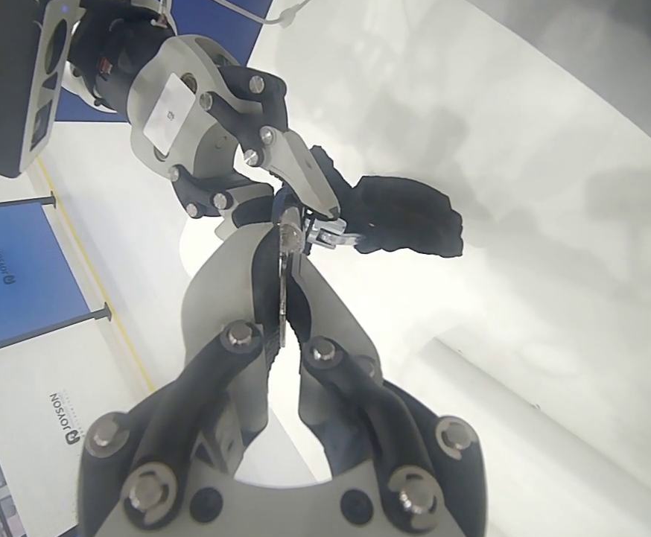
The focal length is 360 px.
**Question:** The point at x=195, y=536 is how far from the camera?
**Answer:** I'd estimate 5.2cm.

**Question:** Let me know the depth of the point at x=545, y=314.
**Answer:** I'd say 32.5cm.

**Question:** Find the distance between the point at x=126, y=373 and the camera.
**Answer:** Roughly 296.2cm from the viewpoint.

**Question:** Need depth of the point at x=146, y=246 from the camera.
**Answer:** Somewhere near 223.5cm.

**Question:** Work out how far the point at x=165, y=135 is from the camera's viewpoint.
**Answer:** Roughly 18.0cm.

